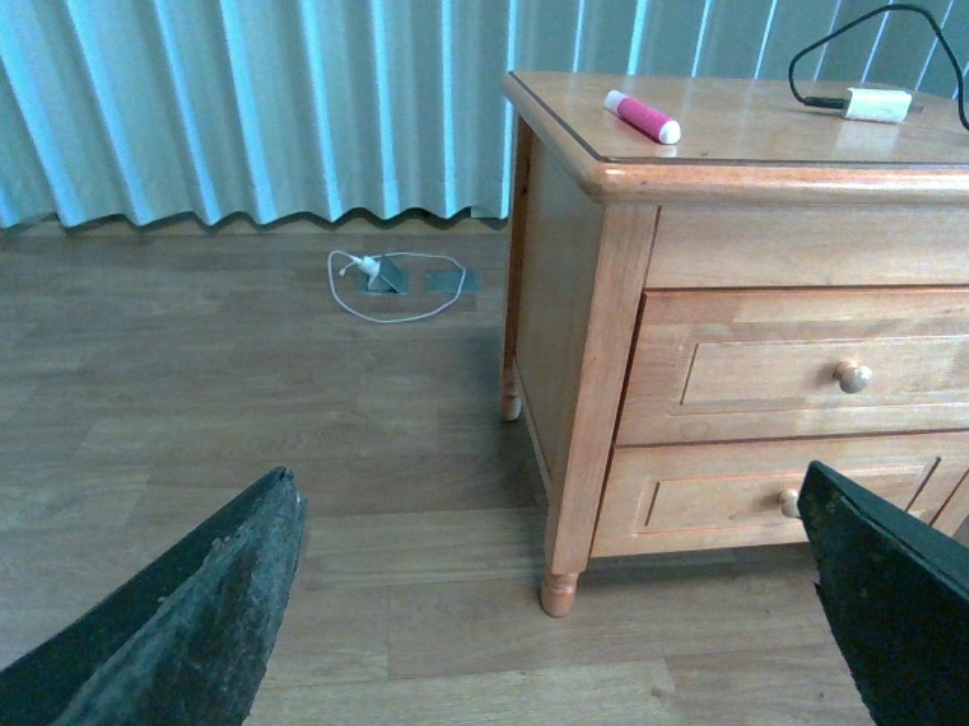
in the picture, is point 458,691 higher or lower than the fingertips lower
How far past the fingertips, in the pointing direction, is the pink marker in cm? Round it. 42 cm
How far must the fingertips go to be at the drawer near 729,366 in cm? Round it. 43 cm
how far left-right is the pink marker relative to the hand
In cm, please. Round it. right: 11 cm
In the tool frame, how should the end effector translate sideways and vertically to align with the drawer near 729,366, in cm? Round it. right: 19 cm; down: 17 cm
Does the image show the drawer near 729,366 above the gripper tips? yes
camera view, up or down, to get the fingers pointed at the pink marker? up
